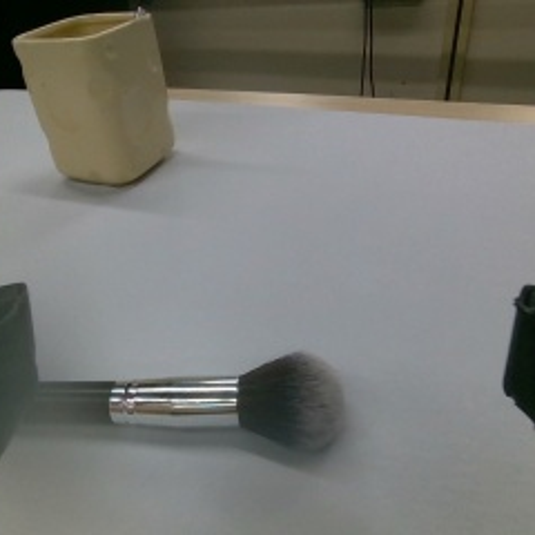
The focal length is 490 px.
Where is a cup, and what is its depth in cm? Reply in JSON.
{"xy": [88, 56], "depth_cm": 30.9}
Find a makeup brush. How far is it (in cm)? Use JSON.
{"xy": [279, 402], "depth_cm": 17.0}
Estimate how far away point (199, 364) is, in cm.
21.7
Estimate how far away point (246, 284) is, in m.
0.258
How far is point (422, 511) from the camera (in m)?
0.154
